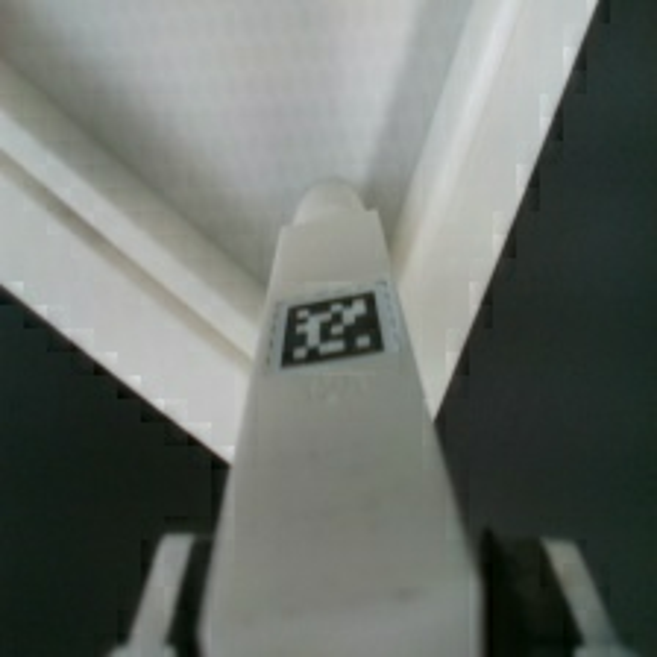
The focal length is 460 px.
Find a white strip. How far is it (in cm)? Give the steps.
Location: (36, 133)
Edges: (102, 237), (144, 188)
Span in pixels = √((144 - 102)² + (237 - 188)²) = 65 px
True span ≈ 2.1 cm
Depth = focal length × true span / span in pixels = 460 × 2.1 / 65 = 14.9 cm
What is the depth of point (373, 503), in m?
0.062
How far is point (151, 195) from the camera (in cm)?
16.9
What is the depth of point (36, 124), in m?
0.151
